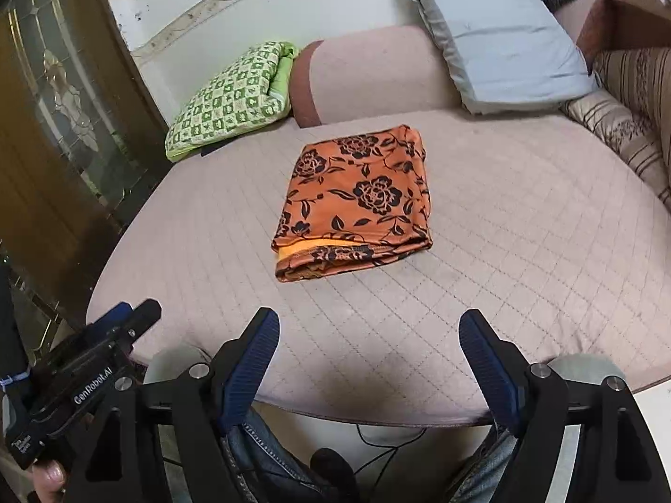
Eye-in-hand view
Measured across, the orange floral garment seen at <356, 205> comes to 23 centimetres.
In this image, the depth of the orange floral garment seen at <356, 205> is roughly 44 centimetres.
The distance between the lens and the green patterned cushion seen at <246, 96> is 76 centimetres.
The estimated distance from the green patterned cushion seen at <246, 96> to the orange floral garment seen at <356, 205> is 60 centimetres.
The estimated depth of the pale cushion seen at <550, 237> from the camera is 35 centimetres.
